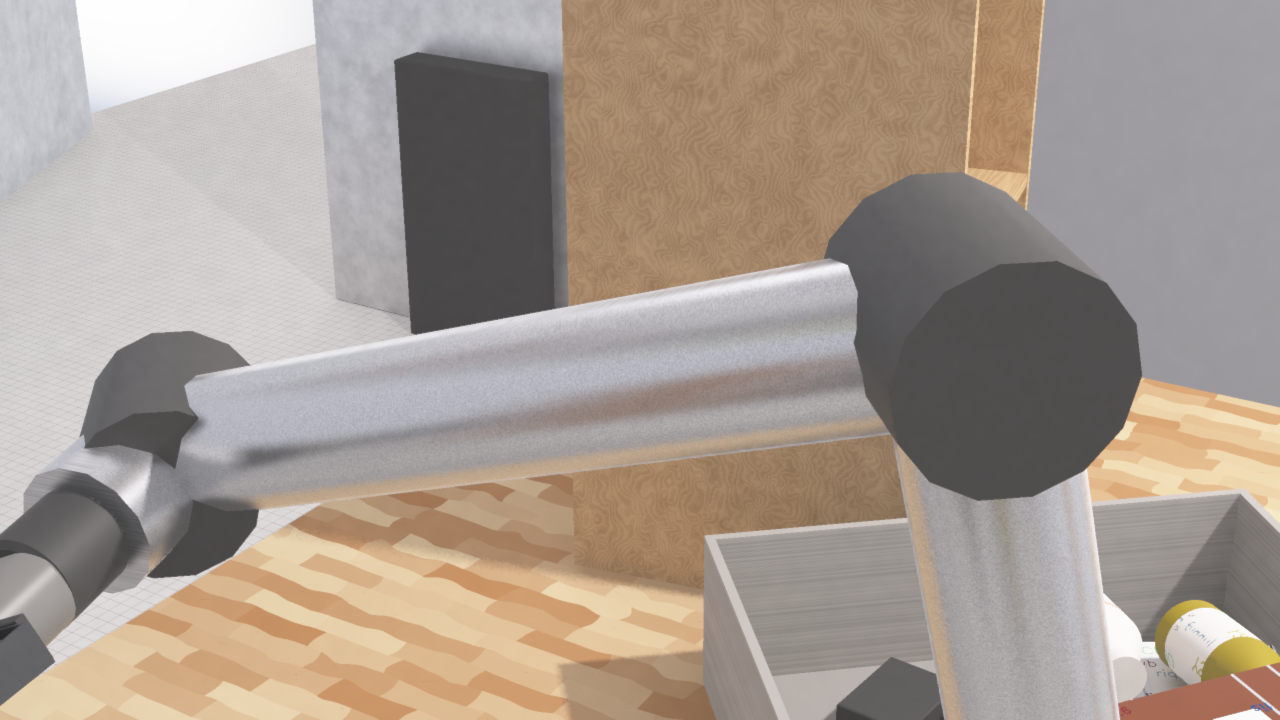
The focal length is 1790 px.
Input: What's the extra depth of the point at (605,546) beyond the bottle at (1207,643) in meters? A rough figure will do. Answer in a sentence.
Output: The extra depth of the point at (605,546) over the bottle at (1207,643) is 0.3 meters.
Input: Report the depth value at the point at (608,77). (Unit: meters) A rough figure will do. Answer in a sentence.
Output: Relative to the camera, the point at (608,77) sits at a depth of 1.3 meters.
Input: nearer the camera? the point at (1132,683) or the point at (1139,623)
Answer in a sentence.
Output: Depth-wise, of the point at (1132,683) and the point at (1139,623), the nearer is the point at (1132,683).
